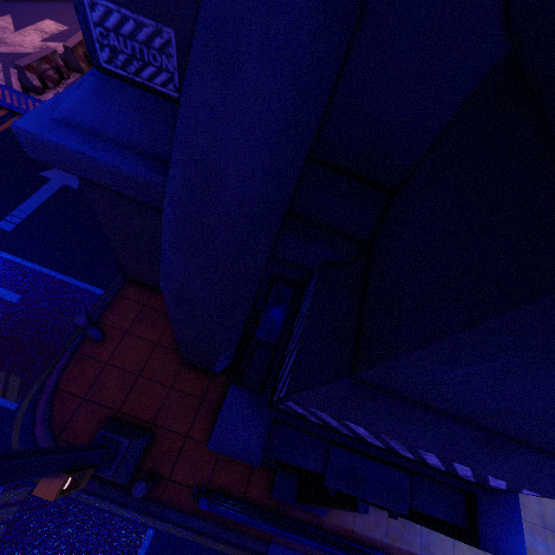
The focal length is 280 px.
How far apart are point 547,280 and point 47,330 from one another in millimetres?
7737

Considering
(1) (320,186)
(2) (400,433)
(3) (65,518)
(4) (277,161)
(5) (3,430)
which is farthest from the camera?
(5) (3,430)

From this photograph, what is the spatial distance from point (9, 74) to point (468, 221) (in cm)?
1446

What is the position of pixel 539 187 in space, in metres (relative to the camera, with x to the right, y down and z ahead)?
(1.19, -0.41, 1.26)

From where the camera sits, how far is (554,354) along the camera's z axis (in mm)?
1294

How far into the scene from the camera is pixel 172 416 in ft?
18.0

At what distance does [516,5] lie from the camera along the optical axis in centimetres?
154

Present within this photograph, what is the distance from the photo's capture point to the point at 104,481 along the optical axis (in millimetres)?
4801

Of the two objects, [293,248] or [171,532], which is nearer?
[293,248]

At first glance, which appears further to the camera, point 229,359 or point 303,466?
point 229,359

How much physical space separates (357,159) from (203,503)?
5.02 meters

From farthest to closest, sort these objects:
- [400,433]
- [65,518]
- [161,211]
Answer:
[65,518] > [161,211] > [400,433]

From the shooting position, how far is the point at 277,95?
212cm

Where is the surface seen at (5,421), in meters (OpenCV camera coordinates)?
(-4.94, 2.61, 5.04)

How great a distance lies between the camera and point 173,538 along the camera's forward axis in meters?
4.79

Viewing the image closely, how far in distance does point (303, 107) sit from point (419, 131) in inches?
47.8

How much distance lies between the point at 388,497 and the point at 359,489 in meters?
0.38

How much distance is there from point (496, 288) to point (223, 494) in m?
5.75

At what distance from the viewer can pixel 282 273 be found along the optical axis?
14.6 ft

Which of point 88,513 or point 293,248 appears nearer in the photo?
point 293,248

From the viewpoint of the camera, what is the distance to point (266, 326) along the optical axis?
13.4 feet

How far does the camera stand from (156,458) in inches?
201

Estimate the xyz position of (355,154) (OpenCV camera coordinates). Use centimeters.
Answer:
(83, -132, 298)
